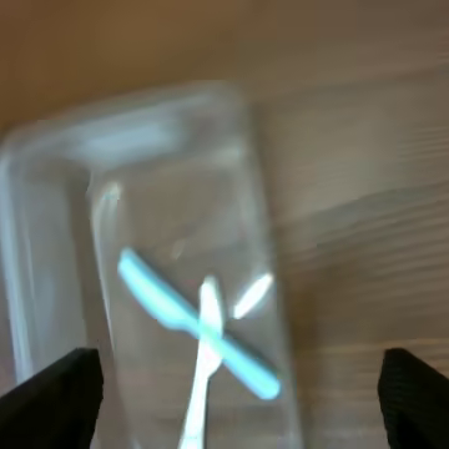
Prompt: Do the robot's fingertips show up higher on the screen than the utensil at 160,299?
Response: no

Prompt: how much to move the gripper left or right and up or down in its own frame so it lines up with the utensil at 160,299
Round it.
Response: 7 cm left, then 14 cm down

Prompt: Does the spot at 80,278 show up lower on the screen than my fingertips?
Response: no

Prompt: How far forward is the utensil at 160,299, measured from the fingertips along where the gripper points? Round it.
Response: 23 cm

